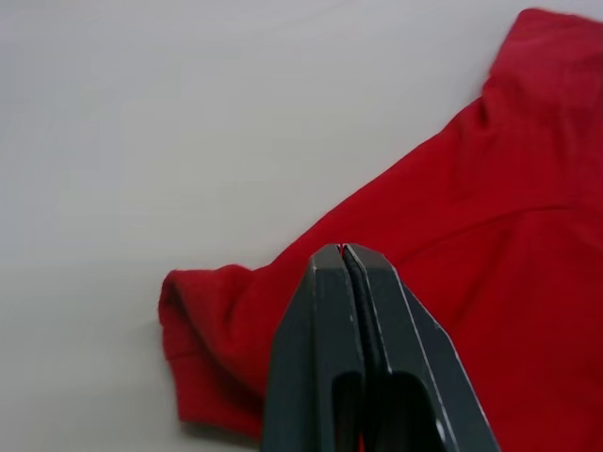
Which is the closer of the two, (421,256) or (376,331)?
(376,331)

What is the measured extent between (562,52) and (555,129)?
104 millimetres

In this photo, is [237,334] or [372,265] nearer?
[372,265]

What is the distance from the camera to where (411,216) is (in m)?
0.153

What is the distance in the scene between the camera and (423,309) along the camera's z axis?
6.7 centimetres

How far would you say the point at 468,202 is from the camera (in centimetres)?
16.1

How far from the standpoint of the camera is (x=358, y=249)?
3.34 inches

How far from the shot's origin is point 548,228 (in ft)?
0.504

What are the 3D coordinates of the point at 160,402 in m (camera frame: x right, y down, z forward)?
(-0.040, 0.050, 0.105)

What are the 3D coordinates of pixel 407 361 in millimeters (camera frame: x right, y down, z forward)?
(16, 21, 58)

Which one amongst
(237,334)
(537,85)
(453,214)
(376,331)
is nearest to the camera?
(376,331)

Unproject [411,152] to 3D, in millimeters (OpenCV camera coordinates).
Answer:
(60, -40, 203)

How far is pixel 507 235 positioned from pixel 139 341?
14.2 centimetres

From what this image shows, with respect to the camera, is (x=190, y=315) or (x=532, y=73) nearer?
(x=190, y=315)

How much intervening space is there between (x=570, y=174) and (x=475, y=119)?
0.059 meters

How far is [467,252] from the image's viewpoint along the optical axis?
14.1cm

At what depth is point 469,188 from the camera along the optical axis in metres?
0.168

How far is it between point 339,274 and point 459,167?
13.2 cm

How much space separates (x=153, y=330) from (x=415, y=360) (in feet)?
0.297

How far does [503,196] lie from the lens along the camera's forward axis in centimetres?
16.7

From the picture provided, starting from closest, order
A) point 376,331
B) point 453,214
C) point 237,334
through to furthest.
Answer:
point 376,331, point 237,334, point 453,214

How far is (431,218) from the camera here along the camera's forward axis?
0.501ft
